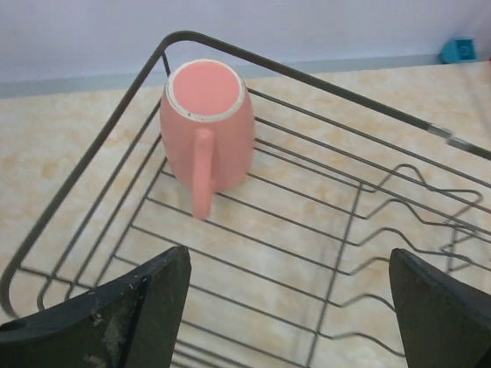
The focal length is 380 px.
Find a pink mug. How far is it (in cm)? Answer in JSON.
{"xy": [207, 117], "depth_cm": 27.1}
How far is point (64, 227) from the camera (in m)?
0.351
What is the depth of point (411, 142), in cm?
45.6
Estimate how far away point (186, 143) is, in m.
0.285
